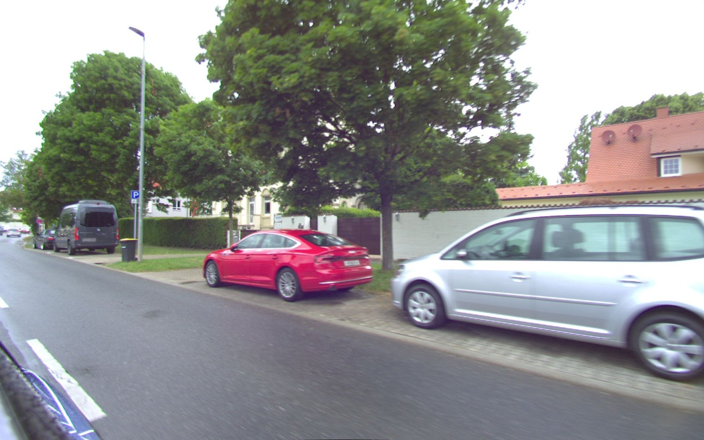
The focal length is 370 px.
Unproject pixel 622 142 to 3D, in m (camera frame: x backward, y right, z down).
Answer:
(-25.38, 19.11, -5.18)

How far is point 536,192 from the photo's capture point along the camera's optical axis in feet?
83.6

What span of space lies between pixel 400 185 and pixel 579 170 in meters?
75.0

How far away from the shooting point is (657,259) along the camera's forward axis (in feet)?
11.3

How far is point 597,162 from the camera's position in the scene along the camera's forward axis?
25.4 meters

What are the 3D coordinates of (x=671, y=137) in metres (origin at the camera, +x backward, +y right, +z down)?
(-23.30, 20.67, -5.02)

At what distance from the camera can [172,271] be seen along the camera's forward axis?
12487 mm

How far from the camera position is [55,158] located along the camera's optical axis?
20841 mm

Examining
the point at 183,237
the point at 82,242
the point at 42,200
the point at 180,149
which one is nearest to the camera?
the point at 180,149

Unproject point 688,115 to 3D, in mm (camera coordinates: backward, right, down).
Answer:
(-23801, 22262, -6534)

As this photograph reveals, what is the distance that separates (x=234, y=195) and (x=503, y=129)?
34.7ft

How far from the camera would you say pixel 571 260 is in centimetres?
393

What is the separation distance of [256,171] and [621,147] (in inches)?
983

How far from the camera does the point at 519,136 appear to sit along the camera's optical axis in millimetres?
7457

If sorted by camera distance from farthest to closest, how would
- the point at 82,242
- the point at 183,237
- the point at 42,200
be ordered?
the point at 42,200, the point at 183,237, the point at 82,242

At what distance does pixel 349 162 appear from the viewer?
318 inches

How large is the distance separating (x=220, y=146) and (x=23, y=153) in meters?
57.7

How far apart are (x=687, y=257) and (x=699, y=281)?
225 mm

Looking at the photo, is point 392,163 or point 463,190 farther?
point 392,163

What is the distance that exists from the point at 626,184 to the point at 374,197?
67.2 ft

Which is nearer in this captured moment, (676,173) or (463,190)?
(463,190)

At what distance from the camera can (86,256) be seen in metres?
18.7

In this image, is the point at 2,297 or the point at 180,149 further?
the point at 180,149
